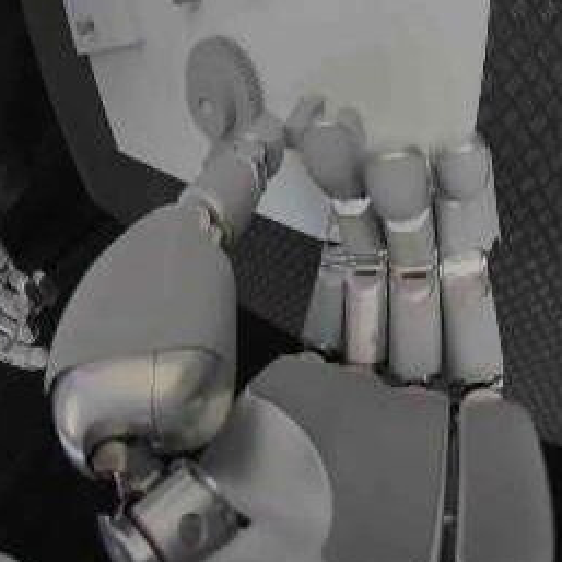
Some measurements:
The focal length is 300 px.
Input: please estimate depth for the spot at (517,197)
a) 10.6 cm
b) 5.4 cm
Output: a
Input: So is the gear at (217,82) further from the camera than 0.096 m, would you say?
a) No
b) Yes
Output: b
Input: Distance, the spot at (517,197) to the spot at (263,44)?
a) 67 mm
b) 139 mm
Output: b
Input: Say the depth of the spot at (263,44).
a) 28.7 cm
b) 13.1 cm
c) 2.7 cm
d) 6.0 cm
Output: b
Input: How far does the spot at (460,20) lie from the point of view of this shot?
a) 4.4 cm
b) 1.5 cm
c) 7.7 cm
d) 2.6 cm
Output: c
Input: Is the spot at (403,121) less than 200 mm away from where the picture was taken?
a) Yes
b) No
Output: a
